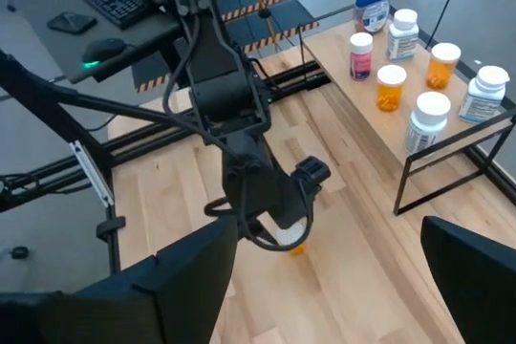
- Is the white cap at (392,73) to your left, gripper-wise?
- No
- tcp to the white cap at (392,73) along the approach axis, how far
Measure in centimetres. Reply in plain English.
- Along the gripper's pointing direction, the white cap at (392,73) lies ahead of the fingertips by 42.5 cm.
